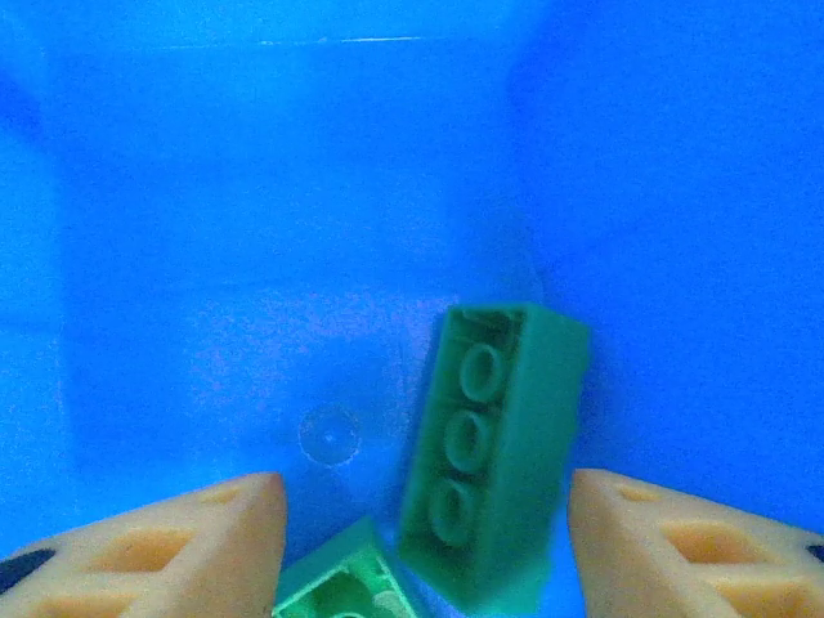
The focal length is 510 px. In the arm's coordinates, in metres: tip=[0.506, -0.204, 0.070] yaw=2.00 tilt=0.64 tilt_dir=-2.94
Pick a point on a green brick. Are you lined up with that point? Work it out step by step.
Green brick: at (496, 451)
Spot straight below the gripper: (408, 479)
Error right in the image ≈ 0.016 m
Error up in the image ≈ 0.008 m
Image right, in the arm's axes = (cos(yaw), sin(yaw)) = (cos(2.00), sin(2.00)) = (-0.416, 0.909)
Image up, in the arm's axes = (-sin(yaw), cos(yaw)) = (-0.909, -0.416)
Move = error right · image right + error up · image up = 0.016 · (-0.416, 0.909) + 0.008 · (-0.909, -0.416) = (-0.014, 0.011) m
Target = tip + move = (0.506, -0.204) + (-0.014, 0.011) = (0.492, -0.193) m
Length of the move = √((-0.014)² + 0.011²) = 0.018 m
Lined up (within 0.02 m)? 0.018 < 0.02, so yes
